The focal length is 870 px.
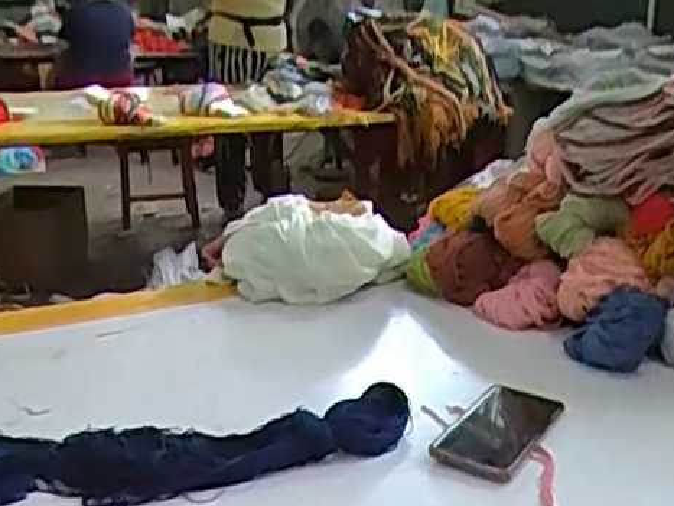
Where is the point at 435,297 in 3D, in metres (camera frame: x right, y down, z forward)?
(0.132, 0.059, 1.172)

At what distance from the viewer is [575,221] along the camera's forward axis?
41.24 inches

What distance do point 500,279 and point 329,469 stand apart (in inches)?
19.06

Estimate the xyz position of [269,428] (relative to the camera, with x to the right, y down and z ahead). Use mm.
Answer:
(-60, 155, 766)

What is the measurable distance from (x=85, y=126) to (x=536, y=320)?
1.741 meters

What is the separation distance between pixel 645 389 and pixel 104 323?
2.084 feet

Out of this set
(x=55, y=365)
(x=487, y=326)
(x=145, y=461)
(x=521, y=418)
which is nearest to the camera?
(x=145, y=461)

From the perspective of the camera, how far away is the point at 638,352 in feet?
3.136

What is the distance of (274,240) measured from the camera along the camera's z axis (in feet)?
3.736

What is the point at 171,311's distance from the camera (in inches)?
43.53

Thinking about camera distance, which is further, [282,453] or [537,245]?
[537,245]

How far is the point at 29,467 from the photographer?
703 millimetres

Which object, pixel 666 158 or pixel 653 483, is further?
pixel 666 158

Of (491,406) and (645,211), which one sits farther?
(645,211)

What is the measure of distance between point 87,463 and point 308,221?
0.532 metres

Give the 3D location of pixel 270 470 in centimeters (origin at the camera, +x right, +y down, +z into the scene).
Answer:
(-5.7, 18.5, 74.1)

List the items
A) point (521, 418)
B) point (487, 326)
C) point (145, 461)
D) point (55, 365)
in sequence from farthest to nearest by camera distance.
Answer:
point (487, 326) > point (55, 365) > point (521, 418) > point (145, 461)

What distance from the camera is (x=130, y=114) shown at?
236.0cm

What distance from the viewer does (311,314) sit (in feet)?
3.682

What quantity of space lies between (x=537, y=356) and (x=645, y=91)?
35.0 cm

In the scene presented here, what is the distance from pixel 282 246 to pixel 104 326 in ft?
0.817

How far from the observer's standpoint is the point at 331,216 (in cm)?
114.2

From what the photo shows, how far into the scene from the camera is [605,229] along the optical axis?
1046mm
